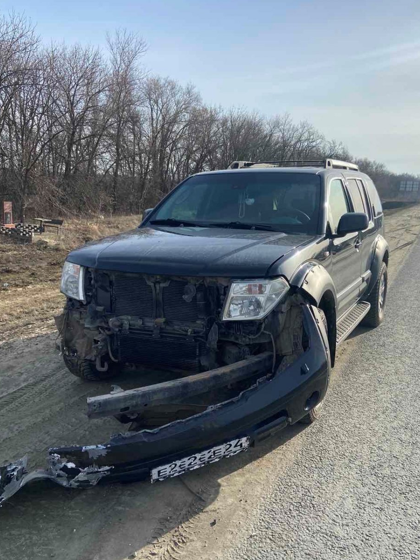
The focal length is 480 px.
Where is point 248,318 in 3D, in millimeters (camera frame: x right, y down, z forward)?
(260, 258, 3183)

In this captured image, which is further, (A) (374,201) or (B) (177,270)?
(A) (374,201)

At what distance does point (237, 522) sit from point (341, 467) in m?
0.97

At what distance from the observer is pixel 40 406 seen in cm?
400

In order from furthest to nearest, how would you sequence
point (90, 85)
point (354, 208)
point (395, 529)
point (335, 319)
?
point (90, 85) > point (354, 208) > point (335, 319) > point (395, 529)

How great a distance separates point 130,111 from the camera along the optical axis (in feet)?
99.1

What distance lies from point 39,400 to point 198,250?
1.96 m

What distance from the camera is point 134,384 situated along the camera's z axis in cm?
429

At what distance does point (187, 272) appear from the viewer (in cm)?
328

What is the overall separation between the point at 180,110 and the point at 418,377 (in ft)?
117

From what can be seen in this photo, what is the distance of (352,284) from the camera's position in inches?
215

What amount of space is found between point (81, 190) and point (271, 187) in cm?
2238

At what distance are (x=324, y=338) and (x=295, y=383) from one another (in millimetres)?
446

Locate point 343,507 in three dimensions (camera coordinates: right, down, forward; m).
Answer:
(0.83, 1.41, 2.92)

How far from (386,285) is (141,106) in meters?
29.4

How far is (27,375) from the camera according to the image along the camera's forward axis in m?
4.65

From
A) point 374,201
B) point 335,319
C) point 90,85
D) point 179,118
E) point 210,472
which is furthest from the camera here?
point 179,118

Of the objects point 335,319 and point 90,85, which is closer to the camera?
point 335,319

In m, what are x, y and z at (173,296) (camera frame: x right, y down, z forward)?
(-0.26, 0.12, 3.44)

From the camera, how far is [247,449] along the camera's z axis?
10.2 ft

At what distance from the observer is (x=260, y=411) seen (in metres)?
2.93

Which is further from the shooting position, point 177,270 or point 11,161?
point 11,161

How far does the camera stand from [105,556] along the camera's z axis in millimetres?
2488
